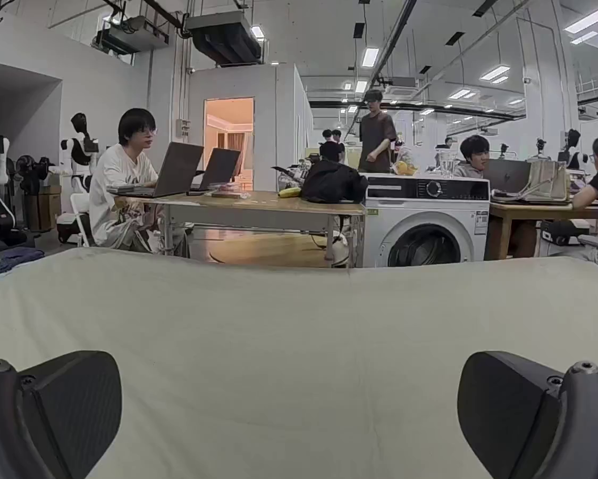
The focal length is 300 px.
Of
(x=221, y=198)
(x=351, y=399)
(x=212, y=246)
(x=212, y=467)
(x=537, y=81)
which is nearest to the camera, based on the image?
(x=212, y=467)

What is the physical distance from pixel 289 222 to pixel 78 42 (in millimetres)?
5207

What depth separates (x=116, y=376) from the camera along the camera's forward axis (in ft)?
0.295

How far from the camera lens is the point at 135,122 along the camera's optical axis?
141.0cm

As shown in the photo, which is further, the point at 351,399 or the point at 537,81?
the point at 537,81

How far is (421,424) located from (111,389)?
13.86 inches

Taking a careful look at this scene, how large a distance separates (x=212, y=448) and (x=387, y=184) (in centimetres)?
113.9

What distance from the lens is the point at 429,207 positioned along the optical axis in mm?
1201

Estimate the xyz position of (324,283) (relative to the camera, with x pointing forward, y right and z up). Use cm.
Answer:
(79.3, 6.7, -11.6)

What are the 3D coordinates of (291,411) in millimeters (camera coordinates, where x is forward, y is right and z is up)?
(341, -8, -214)

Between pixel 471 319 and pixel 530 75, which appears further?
pixel 530 75

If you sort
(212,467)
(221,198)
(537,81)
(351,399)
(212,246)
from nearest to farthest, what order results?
1. (212,467)
2. (351,399)
3. (221,198)
4. (212,246)
5. (537,81)

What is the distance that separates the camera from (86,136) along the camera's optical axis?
2.779m

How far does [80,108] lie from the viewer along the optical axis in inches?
144.87

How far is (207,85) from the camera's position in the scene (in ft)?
17.921

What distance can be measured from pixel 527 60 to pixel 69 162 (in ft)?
26.734

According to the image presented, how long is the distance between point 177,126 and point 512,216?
18.936 ft

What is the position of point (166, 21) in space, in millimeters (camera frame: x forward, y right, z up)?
(4362, -2526, 4092)

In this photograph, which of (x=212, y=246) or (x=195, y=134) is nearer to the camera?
(x=212, y=246)

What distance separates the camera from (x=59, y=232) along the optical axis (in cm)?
289.9

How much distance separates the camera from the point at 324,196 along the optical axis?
1157 millimetres

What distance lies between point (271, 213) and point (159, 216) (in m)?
0.656

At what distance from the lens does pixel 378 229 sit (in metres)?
1.247
